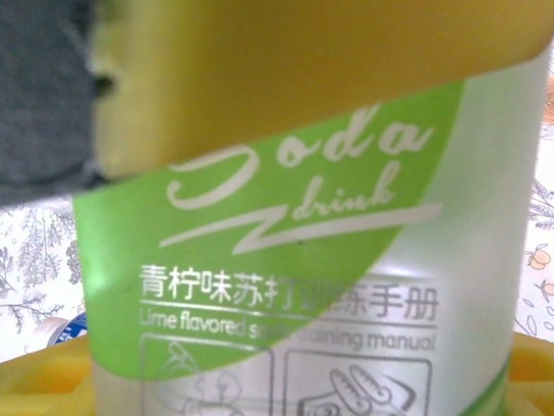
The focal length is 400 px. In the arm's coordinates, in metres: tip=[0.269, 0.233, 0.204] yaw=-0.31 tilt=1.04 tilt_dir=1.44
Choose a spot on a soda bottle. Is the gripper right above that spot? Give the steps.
Soda bottle: pixel (315, 273)
Where the gripper would land: (291, 332)
Error right in the picture ≈ 0.017 m
Error up in the picture ≈ -0.002 m
Picture right, in the arm's axes = (cos(yaw), sin(yaw)) = (cos(-0.31), sin(-0.31)) = (0.952, -0.305)
Picture up, in the arm's axes = (-sin(yaw), cos(yaw)) = (0.305, 0.952)
Move = error right × picture right + error up × picture up = 0.017 × (0.952, -0.305) + (-0.002) × (0.305, 0.952) = (0.016, -0.007) m
Goal = tip + move = (0.269, 0.233) + (0.016, -0.007) = (0.285, 0.226) m
Length of the move = √(0.016² + (-0.007)²) = 0.017 m
Lined up (within 0.02 m)? 0.017 < 0.02, so yes
